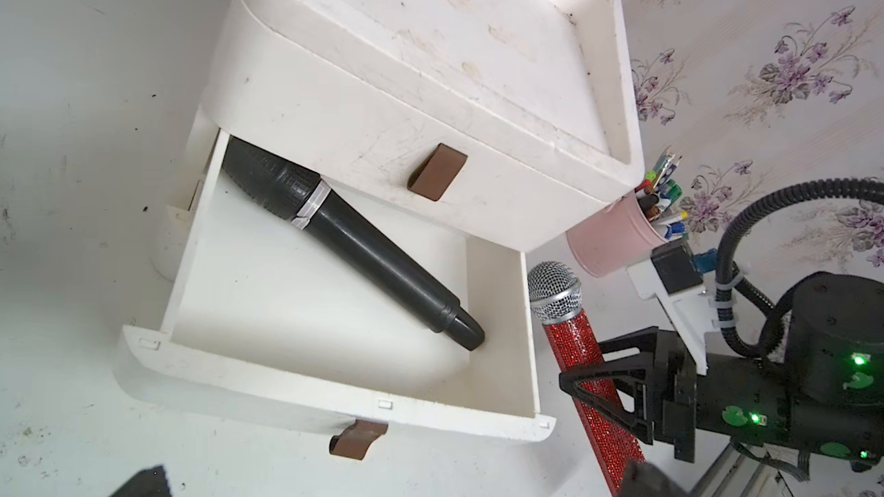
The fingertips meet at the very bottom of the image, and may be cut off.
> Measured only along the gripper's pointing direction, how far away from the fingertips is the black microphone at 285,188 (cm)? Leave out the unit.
21.3
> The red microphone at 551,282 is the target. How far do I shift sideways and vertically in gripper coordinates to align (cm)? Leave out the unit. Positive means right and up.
(14.0, -14.7)
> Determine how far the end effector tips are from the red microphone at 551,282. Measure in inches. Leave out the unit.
14.1
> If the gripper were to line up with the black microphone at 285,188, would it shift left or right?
left
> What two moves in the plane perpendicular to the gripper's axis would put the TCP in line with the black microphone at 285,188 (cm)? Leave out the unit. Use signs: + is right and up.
(-7.3, -2.5)
